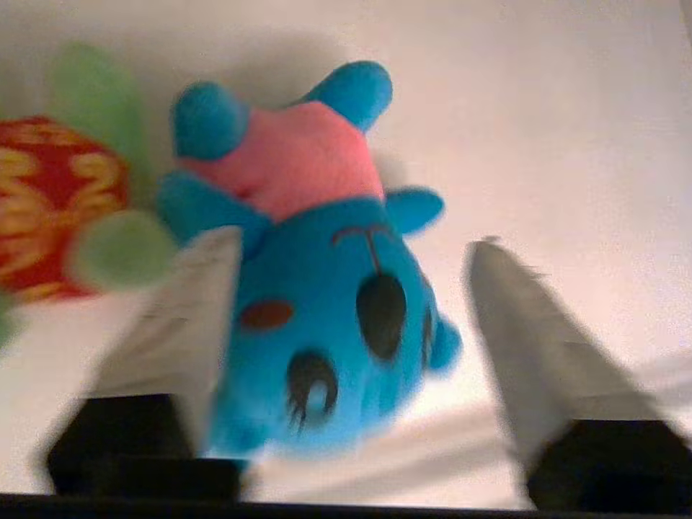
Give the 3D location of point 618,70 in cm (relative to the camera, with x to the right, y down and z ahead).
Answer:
(25.9, -18.0, 46.5)

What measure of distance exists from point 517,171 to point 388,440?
232 millimetres

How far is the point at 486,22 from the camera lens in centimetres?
40.4

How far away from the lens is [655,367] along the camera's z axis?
416 millimetres

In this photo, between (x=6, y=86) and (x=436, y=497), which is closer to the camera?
(x=6, y=86)

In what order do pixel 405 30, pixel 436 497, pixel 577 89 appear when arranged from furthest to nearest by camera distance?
pixel 577 89
pixel 405 30
pixel 436 497

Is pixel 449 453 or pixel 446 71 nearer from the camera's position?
pixel 449 453

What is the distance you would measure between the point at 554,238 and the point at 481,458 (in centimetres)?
18.2

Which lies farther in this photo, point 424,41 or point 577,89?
point 577,89

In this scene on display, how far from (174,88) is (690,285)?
1.545ft

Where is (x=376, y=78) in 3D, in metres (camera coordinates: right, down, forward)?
(0.016, -0.101, 0.263)

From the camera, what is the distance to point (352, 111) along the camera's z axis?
0.833 ft

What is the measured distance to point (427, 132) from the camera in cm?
35.6

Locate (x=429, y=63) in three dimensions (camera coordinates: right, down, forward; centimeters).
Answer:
(6.3, -15.2, 36.9)

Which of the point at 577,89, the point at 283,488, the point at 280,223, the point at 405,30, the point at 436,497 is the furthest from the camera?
the point at 577,89

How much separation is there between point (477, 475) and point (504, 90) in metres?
0.30

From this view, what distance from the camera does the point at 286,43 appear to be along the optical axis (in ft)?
1.05

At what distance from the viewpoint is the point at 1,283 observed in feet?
0.58

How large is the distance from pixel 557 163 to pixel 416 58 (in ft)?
0.49

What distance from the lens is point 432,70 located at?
0.37 m

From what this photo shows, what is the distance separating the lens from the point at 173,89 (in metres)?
0.28

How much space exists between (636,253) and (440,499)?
27.8cm

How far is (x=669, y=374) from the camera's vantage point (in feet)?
1.39
